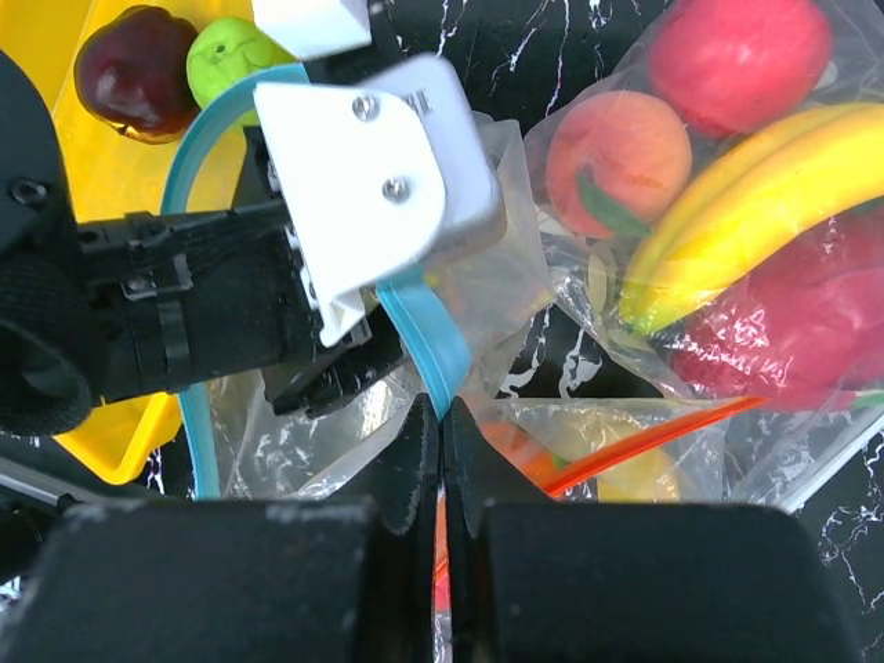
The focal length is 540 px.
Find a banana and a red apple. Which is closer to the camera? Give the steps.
Banana: pixel (826, 171), depth ≈ 21.7 cm
Red apple: pixel (735, 62), depth ≈ 24.8 cm
Depths: 21.7 < 24.8
Closer: banana
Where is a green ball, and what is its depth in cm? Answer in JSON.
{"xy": [231, 49], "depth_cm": 31.4}
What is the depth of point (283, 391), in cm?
20.3
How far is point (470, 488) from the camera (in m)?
0.084
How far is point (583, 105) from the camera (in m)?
0.275
